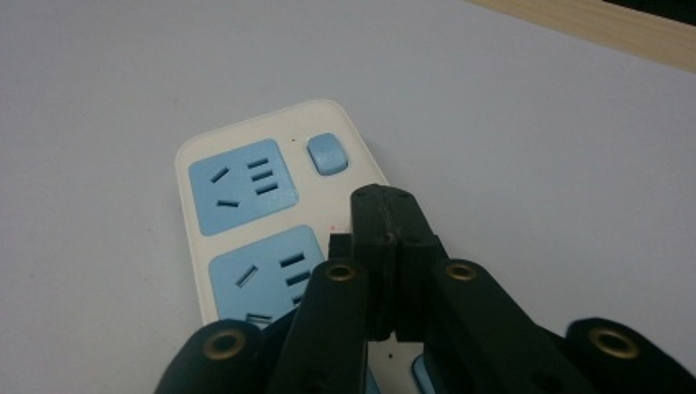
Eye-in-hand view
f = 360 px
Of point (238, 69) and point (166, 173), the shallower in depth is point (166, 173).
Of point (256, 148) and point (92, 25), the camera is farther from point (92, 25).
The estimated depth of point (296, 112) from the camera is 0.146 metres.
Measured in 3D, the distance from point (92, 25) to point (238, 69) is 0.127 metres.
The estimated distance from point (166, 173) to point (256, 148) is 0.061 metres.
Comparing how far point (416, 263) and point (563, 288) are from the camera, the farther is point (563, 288).
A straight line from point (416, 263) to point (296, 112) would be 0.092 metres long.
